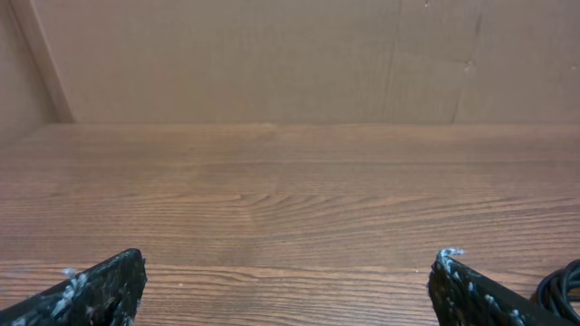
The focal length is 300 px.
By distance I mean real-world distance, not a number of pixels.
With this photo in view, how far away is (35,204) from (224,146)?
280 millimetres

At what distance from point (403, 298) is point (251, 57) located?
1.557ft

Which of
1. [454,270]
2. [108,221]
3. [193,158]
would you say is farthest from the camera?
[193,158]

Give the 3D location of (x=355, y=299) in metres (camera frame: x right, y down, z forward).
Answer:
(0.059, 0.124, 0.268)

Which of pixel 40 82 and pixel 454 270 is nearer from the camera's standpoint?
pixel 454 270

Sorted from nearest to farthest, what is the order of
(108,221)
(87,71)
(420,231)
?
(420,231) < (108,221) < (87,71)

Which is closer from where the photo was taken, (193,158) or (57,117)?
(193,158)

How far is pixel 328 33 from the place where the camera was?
53.3 cm

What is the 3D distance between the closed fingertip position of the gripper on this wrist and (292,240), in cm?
24.4

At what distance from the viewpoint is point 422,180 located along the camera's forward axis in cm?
43.1

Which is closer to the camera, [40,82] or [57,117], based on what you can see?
[40,82]

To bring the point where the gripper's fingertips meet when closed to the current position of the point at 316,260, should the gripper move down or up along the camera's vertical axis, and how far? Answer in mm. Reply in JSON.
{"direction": "down", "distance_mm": 67}

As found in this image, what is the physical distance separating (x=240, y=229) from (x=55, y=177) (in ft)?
1.09

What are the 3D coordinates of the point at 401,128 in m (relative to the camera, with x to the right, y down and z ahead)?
(0.225, -0.073, 0.597)

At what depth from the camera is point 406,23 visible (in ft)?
1.71

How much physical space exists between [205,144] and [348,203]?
0.29m

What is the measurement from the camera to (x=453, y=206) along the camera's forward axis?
378 millimetres

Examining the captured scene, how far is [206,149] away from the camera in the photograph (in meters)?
0.53

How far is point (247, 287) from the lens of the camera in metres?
0.28

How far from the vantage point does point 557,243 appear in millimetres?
321

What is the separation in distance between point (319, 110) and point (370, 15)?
19.6 cm

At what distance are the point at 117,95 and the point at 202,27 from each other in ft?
0.79

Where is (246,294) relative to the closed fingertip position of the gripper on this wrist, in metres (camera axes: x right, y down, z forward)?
(-0.041, 0.088, 0.178)

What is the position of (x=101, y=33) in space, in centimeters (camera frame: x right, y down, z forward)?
(-35.9, -24.6, 55.1)

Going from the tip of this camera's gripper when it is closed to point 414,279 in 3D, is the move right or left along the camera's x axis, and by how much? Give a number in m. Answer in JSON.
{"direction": "right", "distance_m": 0.121}

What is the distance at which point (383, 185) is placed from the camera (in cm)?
42.4

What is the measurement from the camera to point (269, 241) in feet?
1.09
